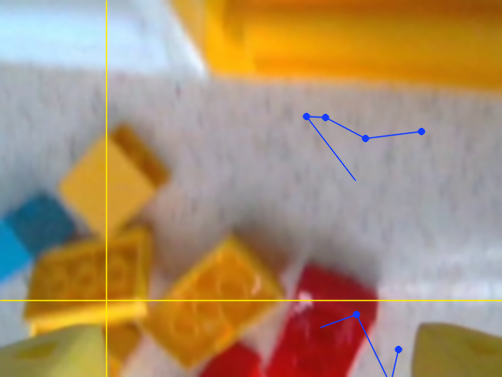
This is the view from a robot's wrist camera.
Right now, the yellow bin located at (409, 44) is 3 inches from the gripper tips.
